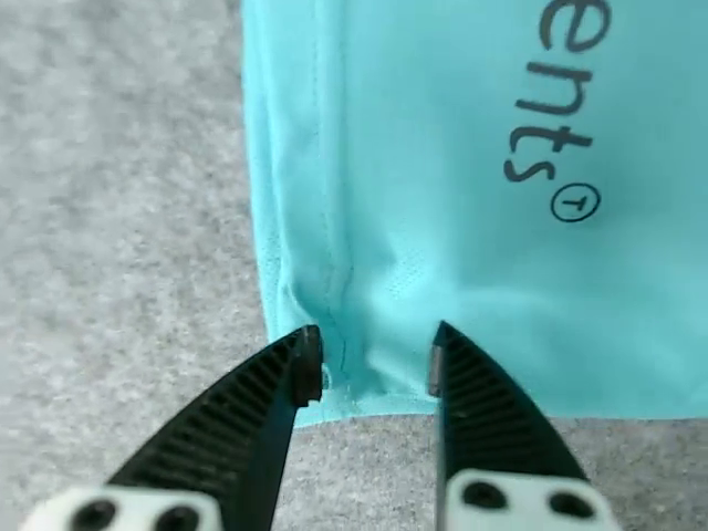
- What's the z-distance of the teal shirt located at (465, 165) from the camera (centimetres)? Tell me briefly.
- The z-distance from the camera to the teal shirt located at (465, 165) is 12.5 cm.
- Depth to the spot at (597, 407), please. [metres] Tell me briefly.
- Measured from the camera, the spot at (597, 407) is 0.149 m away.
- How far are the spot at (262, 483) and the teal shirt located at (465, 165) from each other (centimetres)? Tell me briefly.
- The distance from the spot at (262, 483) to the teal shirt located at (465, 165) is 8.5 cm.
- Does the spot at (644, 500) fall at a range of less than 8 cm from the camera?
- No.
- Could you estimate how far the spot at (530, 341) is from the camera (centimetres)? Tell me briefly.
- Seen from the camera, the spot at (530, 341) lies at a depth of 14.2 cm.
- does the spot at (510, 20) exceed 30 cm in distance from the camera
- No.
